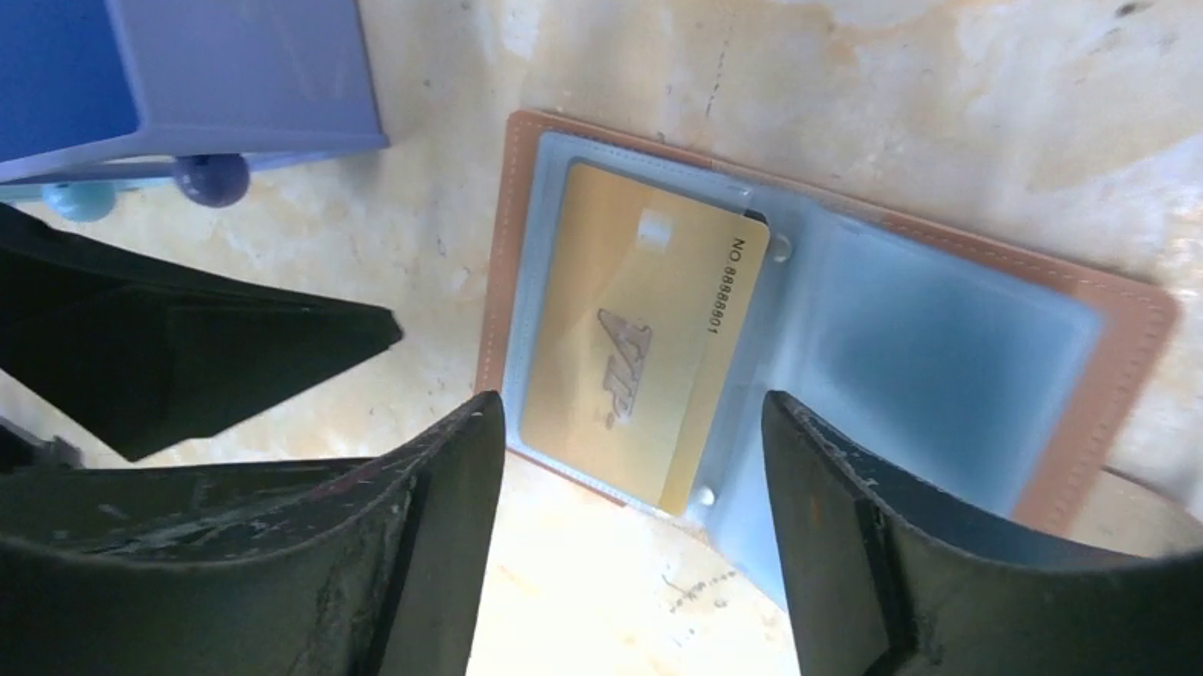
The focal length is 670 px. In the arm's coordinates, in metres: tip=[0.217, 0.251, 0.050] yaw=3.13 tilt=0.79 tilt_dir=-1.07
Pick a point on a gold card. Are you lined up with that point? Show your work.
Gold card: pixel (657, 261)
Where the gripper would land if lowered vertically: (677, 375)
Offset right in the picture ≈ -0.005 m
Offset up in the picture ≈ 0.030 m
Picture right, in the arm's axes = (cos(yaw), sin(yaw)) = (cos(3.13), sin(3.13)) = (-1.000, 0.012)
Picture up, in the arm's axes = (-sin(yaw), cos(yaw)) = (-0.012, -1.000)
Move = offset right × picture right + offset up × picture up = -0.005 × (-1.000, 0.012) + 0.030 × (-0.012, -1.000) = (0.005, -0.030) m
Goal = tip + move = (0.217, 0.251) + (0.005, -0.030) = (0.222, 0.221) m
Length of the move = √(0.005² + (-0.030)²) = 0.030 m
Lined up (within 0.02 m)? 0.030 ≥ 0.02, so no
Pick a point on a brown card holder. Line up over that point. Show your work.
Brown card holder: pixel (1136, 308)
Where the gripper would land if lowered vertically: (677, 375)
Offset right in the picture ≈ 0.098 m
Offset up in the picture ≈ 0.025 m
Picture right, in the arm's axes = (cos(yaw), sin(yaw)) = (cos(3.13), sin(3.13)) = (-1.000, 0.012)
Picture up, in the arm's axes = (-sin(yaw), cos(yaw)) = (-0.012, -1.000)
Move = offset right × picture right + offset up × picture up = 0.098 × (-1.000, 0.012) + 0.025 × (-0.012, -1.000) = (-0.098, -0.024) m
Goal = tip + move = (0.217, 0.251) + (-0.098, -0.024) = (0.119, 0.227) m
Length of the move = √((-0.098)² + (-0.024)²) = 0.101 m
Lined up to begin with (within 0.02 m)? 0.101 ≥ 0.02, so no
